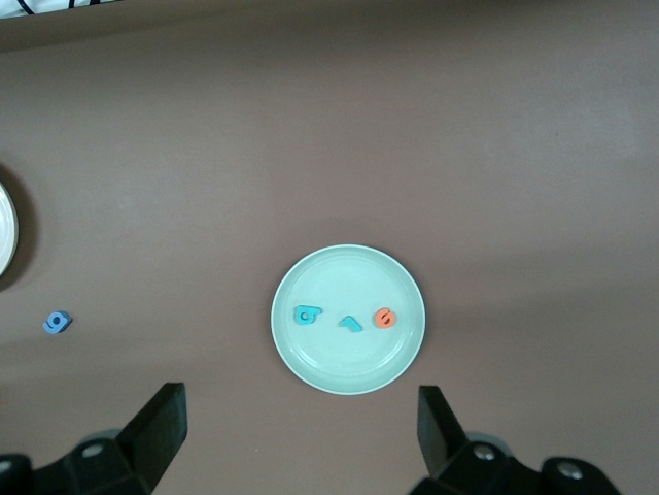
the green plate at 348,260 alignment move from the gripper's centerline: Right: 36 millimetres / up: 2 millimetres
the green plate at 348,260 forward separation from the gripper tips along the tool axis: 367 millimetres
